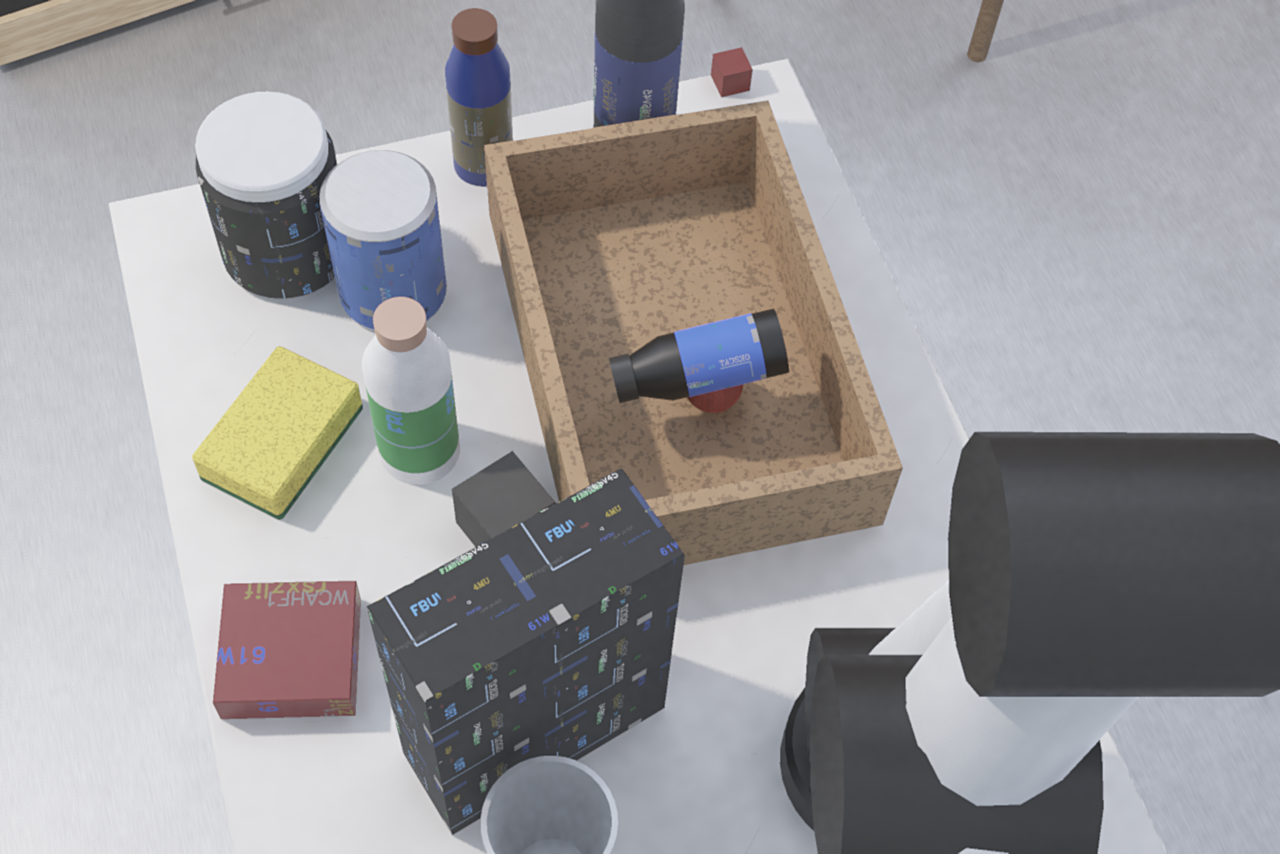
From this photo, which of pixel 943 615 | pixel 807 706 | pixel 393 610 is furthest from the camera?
pixel 807 706

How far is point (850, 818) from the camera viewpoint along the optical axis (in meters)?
0.593

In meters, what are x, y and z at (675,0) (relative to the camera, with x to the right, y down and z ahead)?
(0.023, -0.280, 1.094)

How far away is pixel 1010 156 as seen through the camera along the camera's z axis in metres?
2.258

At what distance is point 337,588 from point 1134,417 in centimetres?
131.5

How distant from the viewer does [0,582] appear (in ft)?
6.174

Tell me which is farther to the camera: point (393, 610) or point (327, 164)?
point (327, 164)

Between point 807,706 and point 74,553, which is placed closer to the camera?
point 807,706

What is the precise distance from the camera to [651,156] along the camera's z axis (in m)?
1.159

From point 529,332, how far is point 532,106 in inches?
50.19

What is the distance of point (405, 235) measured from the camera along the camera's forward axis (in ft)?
3.434

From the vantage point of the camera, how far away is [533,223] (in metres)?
1.184

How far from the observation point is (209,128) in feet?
3.501

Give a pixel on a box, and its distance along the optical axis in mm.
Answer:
(288, 650), 984 mm

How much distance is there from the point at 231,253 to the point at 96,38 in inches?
53.47

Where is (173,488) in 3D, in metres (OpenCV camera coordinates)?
(-0.299, 0.039, 1.068)

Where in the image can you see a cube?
[498,499]

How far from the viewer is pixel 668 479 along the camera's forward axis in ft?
3.545

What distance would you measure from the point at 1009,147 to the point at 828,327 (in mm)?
1296
